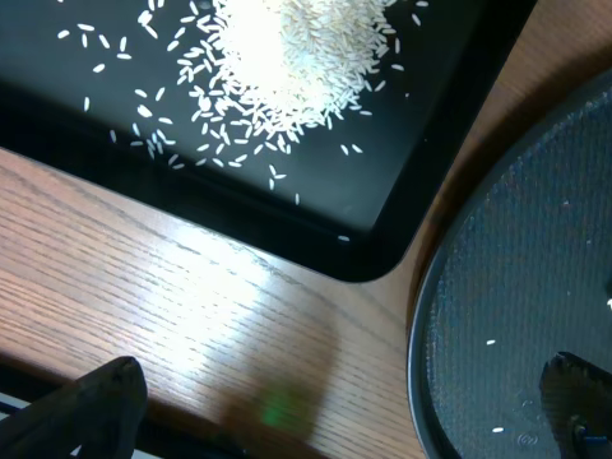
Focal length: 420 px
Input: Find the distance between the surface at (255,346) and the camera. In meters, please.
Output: 0.262 m.
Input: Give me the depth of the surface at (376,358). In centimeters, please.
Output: 26.3 cm.
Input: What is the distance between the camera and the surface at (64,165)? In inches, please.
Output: 7.7 in.
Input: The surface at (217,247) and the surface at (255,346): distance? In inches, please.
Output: 2.7 in.
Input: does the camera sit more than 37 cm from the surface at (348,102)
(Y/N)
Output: N.
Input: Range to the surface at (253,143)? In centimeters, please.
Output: 22.2 cm.
